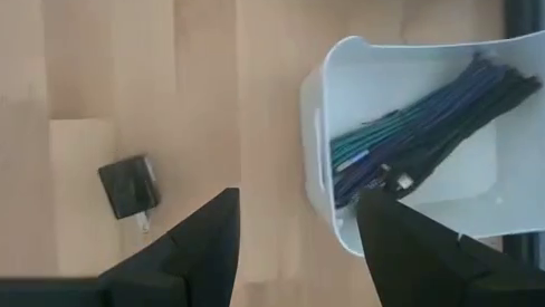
Straight-line distance, the white bin near (460, 127) to the small black block near (128, 186)?
(A) 7.1 cm
(B) 13.3 cm
(C) 3.8 cm
(D) 24.7 cm
Answer: (D) 24.7 cm
is the small black block near (128, 186) thinner than 2 cm across
(A) Yes
(B) No
Answer: (B) No
What depth would a depth sensor at the camera report for the white bin near (460, 127)?
(A) 10.3 cm
(B) 16.8 cm
(C) 27.5 cm
Answer: (C) 27.5 cm
Can you tell how far the small black block near (128, 186) is from the camera?
(A) 86.1 cm
(B) 13.1 cm
(C) 45.9 cm
(D) 24.5 cm
Answer: (D) 24.5 cm
